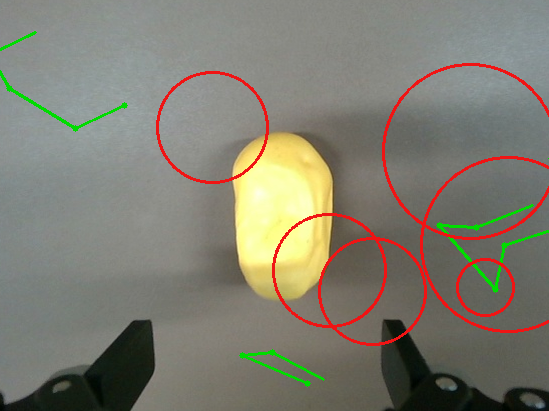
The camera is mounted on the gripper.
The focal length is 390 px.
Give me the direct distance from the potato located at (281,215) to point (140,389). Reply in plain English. About 101 millimeters.
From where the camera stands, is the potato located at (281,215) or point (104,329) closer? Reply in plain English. The potato located at (281,215).
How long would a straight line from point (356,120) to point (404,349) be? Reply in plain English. Just about 148 millimeters.
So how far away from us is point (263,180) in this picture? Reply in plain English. Around 203 millimeters.
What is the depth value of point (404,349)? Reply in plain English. Maybe 124 millimeters.
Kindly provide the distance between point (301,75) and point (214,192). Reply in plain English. Roughly 90 millimeters.
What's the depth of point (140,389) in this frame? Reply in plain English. I'd estimate 143 millimeters.
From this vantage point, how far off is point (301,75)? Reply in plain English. Depth: 230 millimeters.
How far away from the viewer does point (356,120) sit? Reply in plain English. 234 millimeters or so.
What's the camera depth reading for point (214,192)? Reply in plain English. Somewhere near 248 millimeters.
